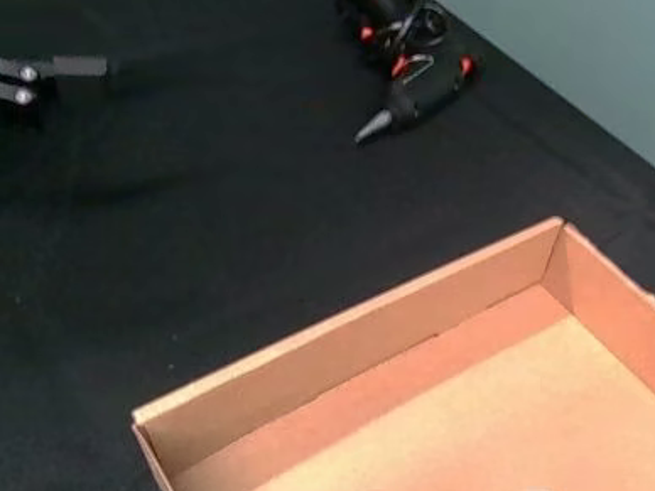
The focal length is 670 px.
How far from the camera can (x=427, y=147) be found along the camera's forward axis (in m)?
0.399

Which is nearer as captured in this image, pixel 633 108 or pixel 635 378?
pixel 635 378

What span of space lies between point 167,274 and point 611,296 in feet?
0.666

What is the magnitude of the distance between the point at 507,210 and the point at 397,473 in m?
0.174

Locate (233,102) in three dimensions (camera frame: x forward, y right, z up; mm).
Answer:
(420, -56, 86)

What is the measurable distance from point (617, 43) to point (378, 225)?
0.512 meters

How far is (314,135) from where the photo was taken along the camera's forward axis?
401 mm

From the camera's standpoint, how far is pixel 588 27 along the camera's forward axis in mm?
744

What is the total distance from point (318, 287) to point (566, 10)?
605 mm

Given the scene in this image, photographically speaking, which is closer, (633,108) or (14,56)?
(14,56)

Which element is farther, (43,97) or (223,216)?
(223,216)

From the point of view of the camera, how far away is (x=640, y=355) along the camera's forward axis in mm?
279

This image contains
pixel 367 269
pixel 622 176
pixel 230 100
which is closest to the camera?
pixel 367 269

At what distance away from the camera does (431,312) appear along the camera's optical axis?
0.283 metres

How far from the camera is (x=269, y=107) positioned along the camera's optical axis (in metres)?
0.417

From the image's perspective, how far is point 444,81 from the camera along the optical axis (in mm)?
417

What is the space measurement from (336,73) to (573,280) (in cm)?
22.4

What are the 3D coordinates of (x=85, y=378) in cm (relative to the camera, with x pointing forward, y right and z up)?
(27.7, -9.7, -5.4)

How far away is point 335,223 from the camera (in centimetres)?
34.9

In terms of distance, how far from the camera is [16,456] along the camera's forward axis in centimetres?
25.2

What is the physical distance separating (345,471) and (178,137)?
0.224m

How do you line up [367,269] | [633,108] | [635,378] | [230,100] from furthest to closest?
[633,108]
[230,100]
[367,269]
[635,378]

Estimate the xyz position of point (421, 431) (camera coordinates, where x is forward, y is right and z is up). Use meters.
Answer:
(0.262, 0.038, -0.075)
